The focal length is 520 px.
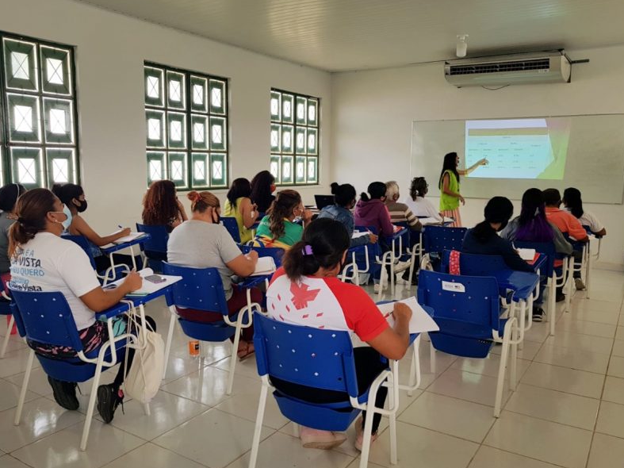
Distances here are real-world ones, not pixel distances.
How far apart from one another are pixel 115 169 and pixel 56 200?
3403 mm

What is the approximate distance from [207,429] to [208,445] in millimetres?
156

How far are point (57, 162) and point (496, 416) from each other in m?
4.55

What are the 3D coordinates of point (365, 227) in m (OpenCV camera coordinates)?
(0.52, -0.07, 5.06)

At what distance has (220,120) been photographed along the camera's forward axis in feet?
23.3

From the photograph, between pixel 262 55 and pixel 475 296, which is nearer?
pixel 475 296

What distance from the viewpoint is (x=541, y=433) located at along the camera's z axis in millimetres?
2631

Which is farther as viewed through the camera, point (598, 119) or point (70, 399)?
point (598, 119)

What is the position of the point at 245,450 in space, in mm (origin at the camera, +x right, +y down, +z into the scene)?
(-312, 1010, 2443)

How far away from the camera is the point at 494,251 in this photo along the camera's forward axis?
3.23m

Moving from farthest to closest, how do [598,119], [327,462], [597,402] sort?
[598,119] → [597,402] → [327,462]

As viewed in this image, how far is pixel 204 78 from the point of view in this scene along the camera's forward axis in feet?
22.4

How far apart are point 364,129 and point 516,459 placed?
715 centimetres

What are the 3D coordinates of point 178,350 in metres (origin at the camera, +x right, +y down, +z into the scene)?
(-0.96, 0.83, 3.74)

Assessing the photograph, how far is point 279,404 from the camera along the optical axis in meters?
2.09

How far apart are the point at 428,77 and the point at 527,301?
5.61 meters

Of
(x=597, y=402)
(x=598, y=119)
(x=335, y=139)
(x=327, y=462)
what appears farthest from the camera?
(x=335, y=139)

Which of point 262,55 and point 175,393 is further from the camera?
point 262,55

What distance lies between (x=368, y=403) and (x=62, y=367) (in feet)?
4.80

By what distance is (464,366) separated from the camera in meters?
3.50

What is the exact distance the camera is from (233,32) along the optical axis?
21.0 feet

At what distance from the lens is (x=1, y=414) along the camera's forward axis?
274cm

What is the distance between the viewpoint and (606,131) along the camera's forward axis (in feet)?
23.1
